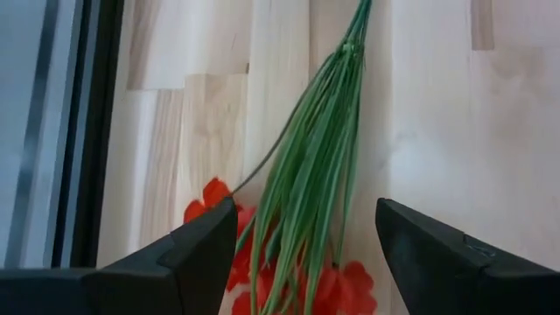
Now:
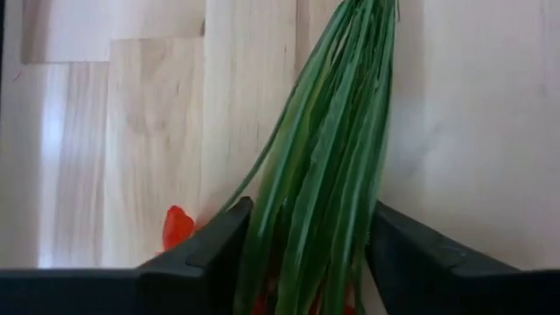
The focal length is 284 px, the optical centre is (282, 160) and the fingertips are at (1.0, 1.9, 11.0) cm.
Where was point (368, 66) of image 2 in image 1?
[344, 98]
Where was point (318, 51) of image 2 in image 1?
[312, 86]
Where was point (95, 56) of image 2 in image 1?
[175, 85]
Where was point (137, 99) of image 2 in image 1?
[202, 115]
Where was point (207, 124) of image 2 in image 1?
[248, 132]
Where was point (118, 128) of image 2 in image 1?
[188, 133]
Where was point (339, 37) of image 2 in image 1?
[326, 77]
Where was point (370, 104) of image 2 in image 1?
[345, 121]
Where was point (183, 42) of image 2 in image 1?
[233, 77]
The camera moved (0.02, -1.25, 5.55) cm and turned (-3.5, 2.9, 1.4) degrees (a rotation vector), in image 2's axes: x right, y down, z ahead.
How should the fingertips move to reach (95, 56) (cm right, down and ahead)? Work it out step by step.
In image 1: (175, 85)
Lens distortion: small
Without the rotation = (175, 85) rotated by (3.5, -2.9, -1.4) degrees = (154, 67)
Disparity in x = 154 - 95 = 59 px
Pixels from centre = 154 - 282 = -128 px
Depth = (focal length * move right - pixels from centre * move ahead) / disparity = (284 * 0.02 - (-128) * 5.55) / 59 = (5.68 - (-710.4)) / 59 = 716.08 / 59 = 12.1 cm
Right of the camera = (x - centre x) * depth / focal length = (95 - 282) * 12.1 / 284 = -8.0 cm
Down from the camera = (y - centre y) * depth / focal length = (56 - 160) * 12.1 / 284 = -4.4 cm
Offset = (right, down, depth) - fingertips = (-8.0, -4.4, 12.1) - (1.0, 1.9, 11.0) = (-9.0, -6.3, 1.1) cm
Would the fingertips close on that exact spot? no
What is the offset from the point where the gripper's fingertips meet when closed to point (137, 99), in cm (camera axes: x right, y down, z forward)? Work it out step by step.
In image 1: (202, 115)
Lens distortion: small
Without the rotation = (202, 115) rotated by (3.5, -2.9, -1.4) degrees = (184, 98)
Disparity in x = 184 - 137 = 47 px
Pixels from centre = 184 - 282 = -98 px
Depth = (focal length * move right - pixels from centre * move ahead) / disparity = (284 * 0.02 - (-98) * 5.55) / 47 = (5.68 - (-543.9)) / 47 = 549.58 / 47 = 11.7 cm
Right of the camera = (x - centre x) * depth / focal length = (137 - 282) * 11.7 / 284 = -6.0 cm
Down from the camera = (y - centre y) * depth / focal length = (99 - 160) * 11.7 / 284 = -2.5 cm
Offset = (right, down, depth) - fingertips = (-6.0, -2.5, 11.7) - (1.0, 1.9, 11.0) = (-7.0, -4.4, 0.7) cm
Would the fingertips close on that exact spot? no
